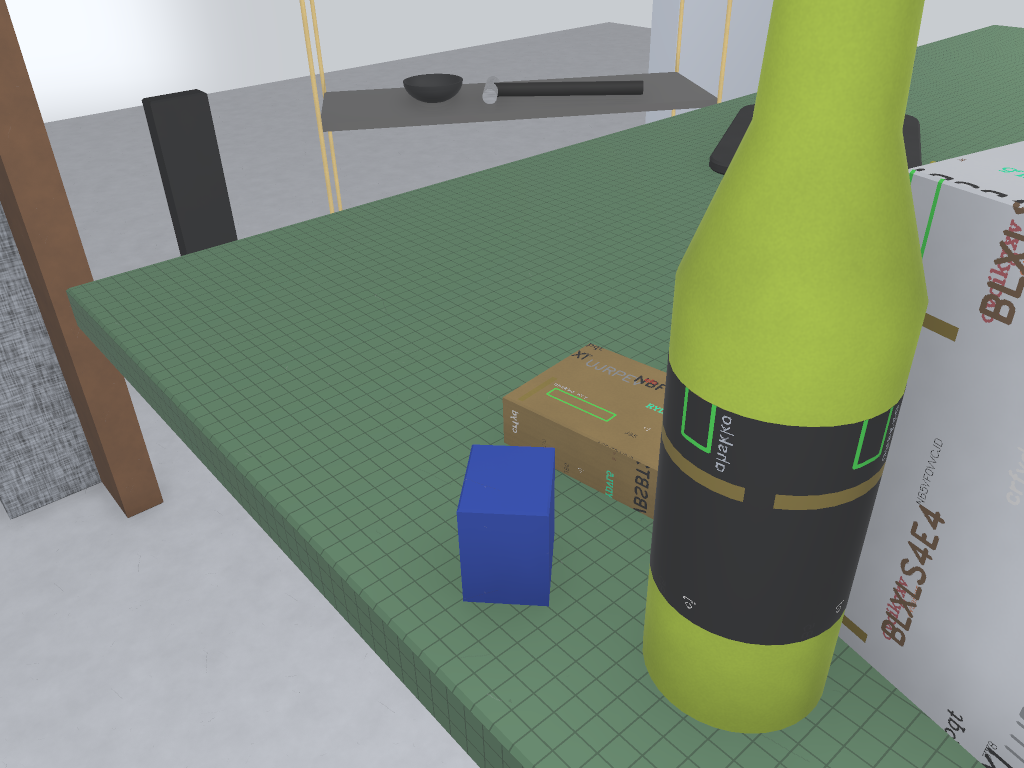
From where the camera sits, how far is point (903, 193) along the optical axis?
18.1cm

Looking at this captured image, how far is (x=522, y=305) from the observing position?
0.507m

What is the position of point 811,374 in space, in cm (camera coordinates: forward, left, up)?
(18.7, -6.7, 0.2)

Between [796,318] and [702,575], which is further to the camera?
[702,575]

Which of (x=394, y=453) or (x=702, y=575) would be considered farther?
(x=394, y=453)

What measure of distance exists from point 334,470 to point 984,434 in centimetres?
25.7

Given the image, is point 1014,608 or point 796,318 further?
point 1014,608

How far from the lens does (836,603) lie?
0.234 meters

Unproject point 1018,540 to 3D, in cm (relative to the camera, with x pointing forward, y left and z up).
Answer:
(21.4, -13.0, -4.0)

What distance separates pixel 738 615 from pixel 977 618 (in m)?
0.067

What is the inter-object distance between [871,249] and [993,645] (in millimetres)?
126

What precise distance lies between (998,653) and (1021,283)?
10.4 cm

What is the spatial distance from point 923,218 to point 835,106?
2.34 inches

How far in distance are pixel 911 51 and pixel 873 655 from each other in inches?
7.55

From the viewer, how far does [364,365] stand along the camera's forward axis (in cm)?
45.0

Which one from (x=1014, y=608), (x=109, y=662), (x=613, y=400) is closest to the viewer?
(x=1014, y=608)

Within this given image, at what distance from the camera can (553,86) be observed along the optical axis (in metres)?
1.552

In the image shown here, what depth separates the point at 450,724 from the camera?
0.936 feet

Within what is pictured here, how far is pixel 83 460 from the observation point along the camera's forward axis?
157.3 centimetres

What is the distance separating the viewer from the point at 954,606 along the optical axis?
238mm

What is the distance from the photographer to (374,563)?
322 mm

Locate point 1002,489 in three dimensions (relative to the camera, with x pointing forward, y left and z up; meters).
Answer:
(0.214, -0.126, -0.027)

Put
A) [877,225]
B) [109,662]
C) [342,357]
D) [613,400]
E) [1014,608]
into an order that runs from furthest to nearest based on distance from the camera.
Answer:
[109,662] > [342,357] > [613,400] > [1014,608] > [877,225]
